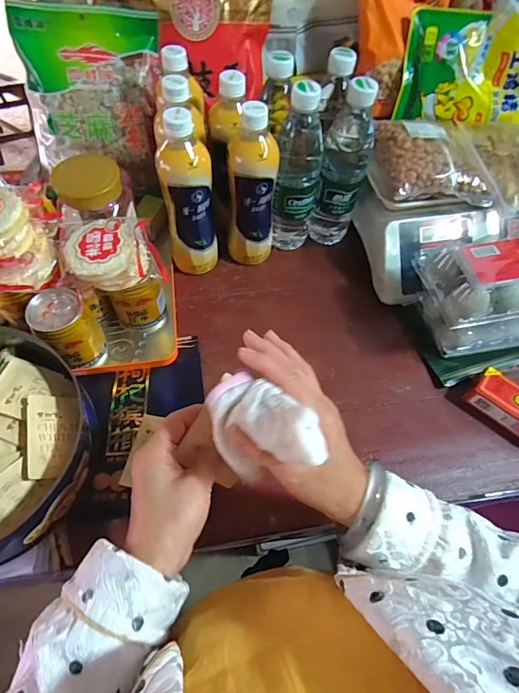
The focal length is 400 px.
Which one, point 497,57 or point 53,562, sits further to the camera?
point 497,57

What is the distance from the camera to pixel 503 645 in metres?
0.17

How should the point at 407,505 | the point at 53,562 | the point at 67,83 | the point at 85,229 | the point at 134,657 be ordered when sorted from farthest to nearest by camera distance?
the point at 67,83, the point at 85,229, the point at 53,562, the point at 407,505, the point at 134,657

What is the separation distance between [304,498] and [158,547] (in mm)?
103

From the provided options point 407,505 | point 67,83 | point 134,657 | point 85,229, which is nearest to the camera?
point 134,657

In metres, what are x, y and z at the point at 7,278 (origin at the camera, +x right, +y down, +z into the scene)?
(-0.247, -0.066, 0.393)

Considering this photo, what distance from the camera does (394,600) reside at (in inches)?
7.79

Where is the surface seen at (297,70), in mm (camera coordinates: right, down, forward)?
(57, -415, 602)

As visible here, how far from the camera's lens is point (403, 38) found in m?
0.52

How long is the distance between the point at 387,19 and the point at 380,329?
0.39 meters

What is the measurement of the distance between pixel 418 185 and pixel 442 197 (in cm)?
4.0

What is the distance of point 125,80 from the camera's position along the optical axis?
519mm

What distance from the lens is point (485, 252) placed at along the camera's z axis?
1.379 feet

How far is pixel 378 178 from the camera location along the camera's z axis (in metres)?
0.51

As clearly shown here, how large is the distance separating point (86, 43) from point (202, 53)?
14.3 cm

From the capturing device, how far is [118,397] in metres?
0.46

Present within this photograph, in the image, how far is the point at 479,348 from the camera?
18.64 inches

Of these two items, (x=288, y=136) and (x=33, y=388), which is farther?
(x=288, y=136)

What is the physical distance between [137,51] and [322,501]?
22.43 inches

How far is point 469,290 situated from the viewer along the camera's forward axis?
1.337 feet

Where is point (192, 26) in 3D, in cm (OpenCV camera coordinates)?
(-8.6, -40.8, 51.1)

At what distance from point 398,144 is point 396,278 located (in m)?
0.16
